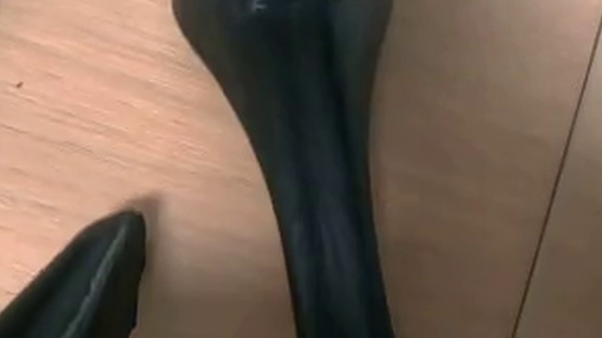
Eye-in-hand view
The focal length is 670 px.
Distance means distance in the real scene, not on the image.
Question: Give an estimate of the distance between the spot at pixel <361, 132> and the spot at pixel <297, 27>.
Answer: ~2.3 cm

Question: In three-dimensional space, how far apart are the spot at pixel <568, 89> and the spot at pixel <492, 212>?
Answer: 3.3 cm or so.

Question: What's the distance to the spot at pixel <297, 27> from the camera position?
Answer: Estimated at 13.0 cm.

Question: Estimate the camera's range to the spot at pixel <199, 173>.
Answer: I'd say 14.0 cm.

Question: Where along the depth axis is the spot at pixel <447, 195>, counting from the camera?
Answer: Around 13.4 cm.

